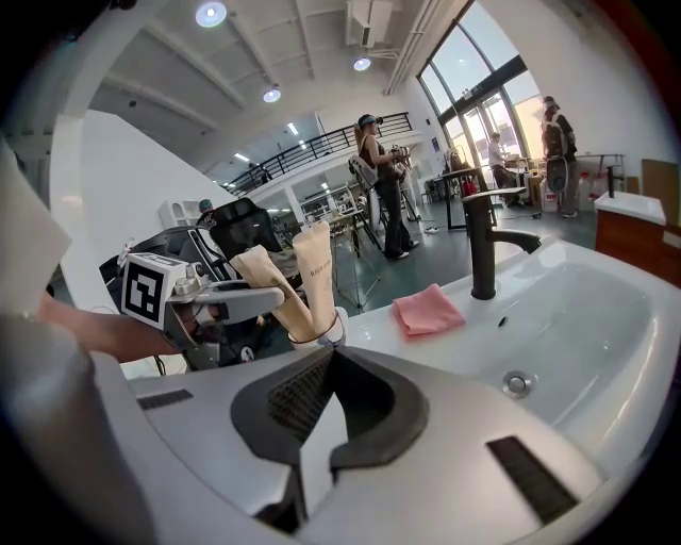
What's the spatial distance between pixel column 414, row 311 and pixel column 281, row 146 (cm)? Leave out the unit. 628.9
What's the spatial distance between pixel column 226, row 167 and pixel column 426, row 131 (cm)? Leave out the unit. 650.9
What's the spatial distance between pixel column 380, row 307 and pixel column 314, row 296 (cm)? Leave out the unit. 105.5
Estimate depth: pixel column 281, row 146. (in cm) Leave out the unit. 444.4
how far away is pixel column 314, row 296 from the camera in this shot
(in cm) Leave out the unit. 16.5
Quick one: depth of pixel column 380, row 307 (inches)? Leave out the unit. 44.8
